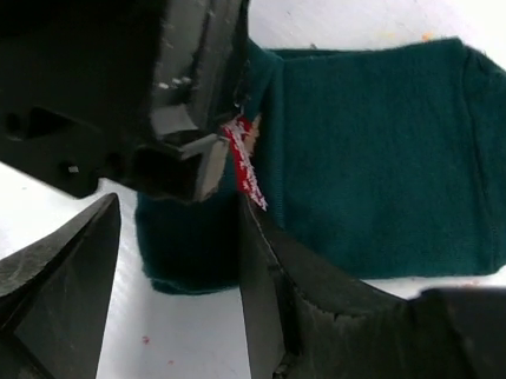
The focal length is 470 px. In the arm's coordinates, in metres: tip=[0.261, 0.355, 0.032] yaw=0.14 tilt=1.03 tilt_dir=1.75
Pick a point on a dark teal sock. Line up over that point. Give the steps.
Dark teal sock: pixel (393, 155)
Going straight down, the gripper lands at: (175, 208)
Error right in the picture ≈ 0.075 m
Error up in the picture ≈ 0.019 m
Picture right, in the arm's axes = (cos(yaw), sin(yaw)) = (cos(0.14), sin(0.14)) = (0.990, 0.140)
Picture up, in the arm's axes = (-sin(yaw), cos(yaw)) = (-0.140, 0.990)
Move = error right × picture right + error up × picture up = 0.075 × (0.990, 0.140) + 0.019 × (-0.140, 0.990) = (0.072, 0.029) m
Goal = tip + move = (0.261, 0.355) + (0.072, 0.029) = (0.333, 0.384) m
Length of the move = √(0.072² + 0.029²) = 0.078 m
Lined up already (within 0.02 m)? 0.078 ≥ 0.02, so no
